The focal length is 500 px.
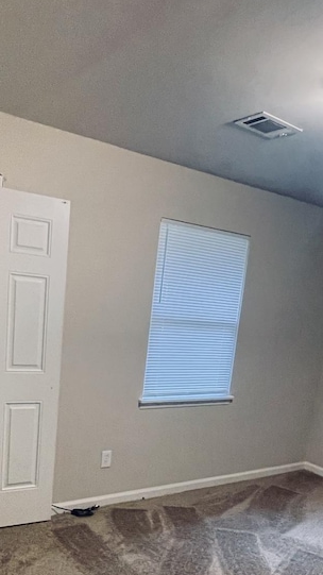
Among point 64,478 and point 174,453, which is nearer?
point 64,478

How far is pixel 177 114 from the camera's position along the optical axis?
2.97 m

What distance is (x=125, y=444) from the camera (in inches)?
144

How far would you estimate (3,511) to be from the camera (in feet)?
9.77

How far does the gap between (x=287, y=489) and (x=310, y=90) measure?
3263mm

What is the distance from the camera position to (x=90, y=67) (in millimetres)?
2476

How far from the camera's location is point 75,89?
272cm

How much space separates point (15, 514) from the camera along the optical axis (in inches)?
119

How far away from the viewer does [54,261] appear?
126 inches

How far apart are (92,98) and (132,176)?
0.87 meters

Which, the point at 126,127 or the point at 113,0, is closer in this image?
the point at 113,0

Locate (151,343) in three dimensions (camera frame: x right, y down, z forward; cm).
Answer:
(-8, 45, 383)

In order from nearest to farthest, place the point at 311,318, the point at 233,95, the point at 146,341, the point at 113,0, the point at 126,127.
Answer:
the point at 113,0, the point at 233,95, the point at 126,127, the point at 146,341, the point at 311,318

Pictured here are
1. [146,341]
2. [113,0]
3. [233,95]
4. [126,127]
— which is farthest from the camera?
[146,341]

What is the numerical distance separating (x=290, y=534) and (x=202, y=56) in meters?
3.00

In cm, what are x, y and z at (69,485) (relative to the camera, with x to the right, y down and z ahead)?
(-66, 142, 336)

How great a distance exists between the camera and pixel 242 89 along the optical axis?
262 centimetres

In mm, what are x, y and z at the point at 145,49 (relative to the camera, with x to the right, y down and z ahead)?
(-77, -908, 2291)

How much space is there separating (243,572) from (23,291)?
218 cm

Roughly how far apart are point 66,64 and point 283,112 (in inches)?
43.3

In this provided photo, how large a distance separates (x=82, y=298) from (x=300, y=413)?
2742 millimetres

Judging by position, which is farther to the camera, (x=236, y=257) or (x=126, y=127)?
(x=236, y=257)

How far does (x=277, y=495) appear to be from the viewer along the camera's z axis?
4.18 m
